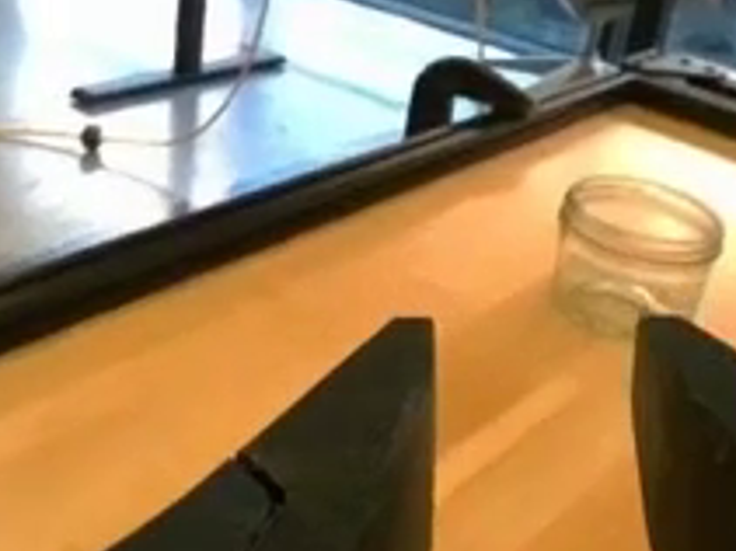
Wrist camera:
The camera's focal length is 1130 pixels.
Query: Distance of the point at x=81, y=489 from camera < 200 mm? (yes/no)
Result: No.
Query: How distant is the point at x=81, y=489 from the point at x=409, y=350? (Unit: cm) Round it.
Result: About 29 cm.
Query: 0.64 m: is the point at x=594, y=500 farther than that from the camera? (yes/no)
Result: No.
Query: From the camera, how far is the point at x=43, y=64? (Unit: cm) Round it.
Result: I'd estimate 312 cm.
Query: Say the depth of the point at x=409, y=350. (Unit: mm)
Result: It's about 97 mm away.
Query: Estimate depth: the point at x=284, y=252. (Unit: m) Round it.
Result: The point at x=284, y=252 sits about 0.53 m away.
